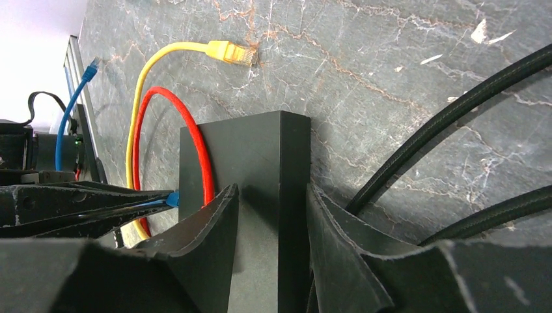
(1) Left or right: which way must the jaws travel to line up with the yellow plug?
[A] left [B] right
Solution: A
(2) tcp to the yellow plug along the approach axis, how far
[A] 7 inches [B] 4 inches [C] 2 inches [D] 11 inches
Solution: B
